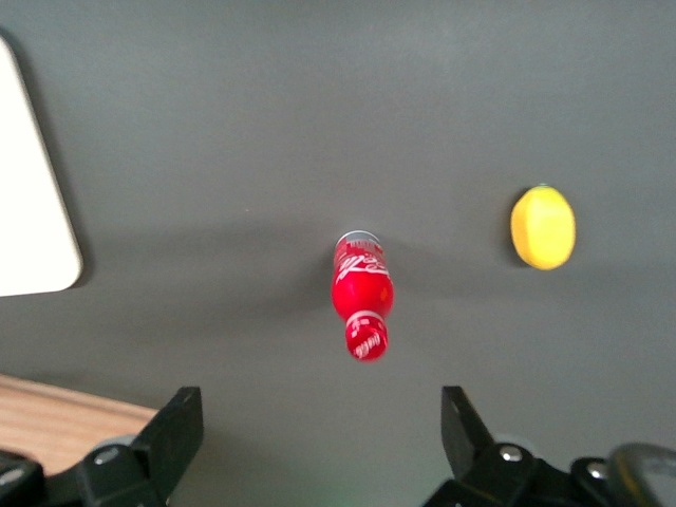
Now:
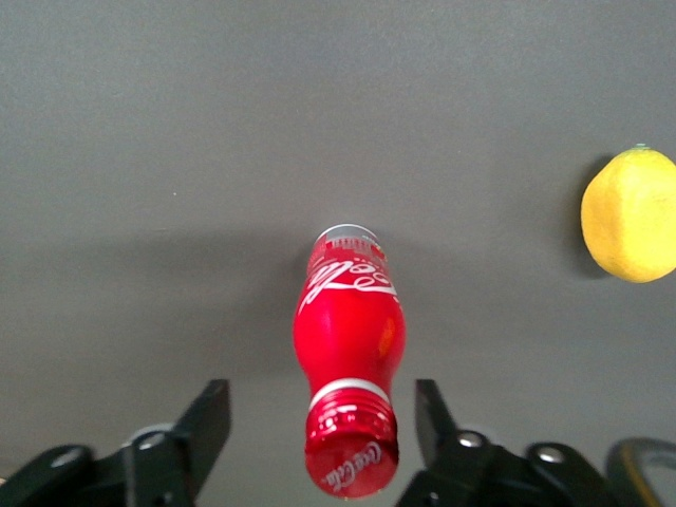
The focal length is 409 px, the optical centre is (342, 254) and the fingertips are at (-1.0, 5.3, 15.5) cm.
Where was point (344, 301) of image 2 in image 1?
[361, 278]
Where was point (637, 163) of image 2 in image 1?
[538, 195]
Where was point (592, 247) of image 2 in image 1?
[515, 247]
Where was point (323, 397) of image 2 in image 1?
[351, 319]
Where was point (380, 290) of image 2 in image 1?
[380, 272]
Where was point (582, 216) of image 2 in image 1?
[511, 226]
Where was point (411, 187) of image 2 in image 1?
[400, 206]
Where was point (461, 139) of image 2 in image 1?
[431, 176]
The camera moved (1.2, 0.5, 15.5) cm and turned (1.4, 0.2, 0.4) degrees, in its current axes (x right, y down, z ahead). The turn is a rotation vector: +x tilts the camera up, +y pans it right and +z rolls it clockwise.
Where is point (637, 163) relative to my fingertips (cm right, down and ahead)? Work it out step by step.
Match in image 1: (538, 195)
Lens distortion: small
Without the rotation = (538, 195) rotated by (-1.4, -0.2, -0.4) degrees = (535, 204)
Disparity in x = 535 - 637 = -102 px
Pixels from centre = 535 - 342 = 193 px
Depth = (focal length · move right - pixels from centre · move ahead) / disparity = (409 · 1.2 - 193 · 15.5) / (-102) = (490.8 - 2991.5) / (-102) = -2500.7 / (-102) = 24.5 cm
Right of the camera ≈ 17.9 cm
Down from the camera ≈ -5.5 cm
Offset = (right, down, depth) - fingertips = (17.9, -5.5, 24.5) - (-1.0, 5.3, 15.5) = (18.9, -10.8, 9.0) cm
Between the fingers? no
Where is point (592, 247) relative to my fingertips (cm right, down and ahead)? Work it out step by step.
Match in image 1: (515, 247)
Lens distortion: small
Without the rotation = (515, 247) rotated by (-1.4, -0.2, -0.4) degrees = (513, 256)
Disparity in x = 513 - 592 = -79 px
Pixels from centre = 513 - 342 = 171 px
Depth = (focal length · move right - pixels from centre · move ahead) / disparity = (409 · 1.2 - 171 · 15.5) / (-79) = (490.8 - 2650.5) / (-79) = -2159.7 / (-79) = 27.3 cm
Right of the camera = (x - centre x) · depth / focal length = (592 - 342) · 27.3 / 409 = 16.7 cm
Down from the camera = (y - centre y) · depth / focal length = (247 - 254) · 27.3 / 409 = -0.5 cm
Offset = (right, down, depth) - fingertips = (16.7, -0.5, 27.3) - (-1.0, 5.3, 15.5) = (17.7, -5.8, 11.8) cm
Between the fingers? no
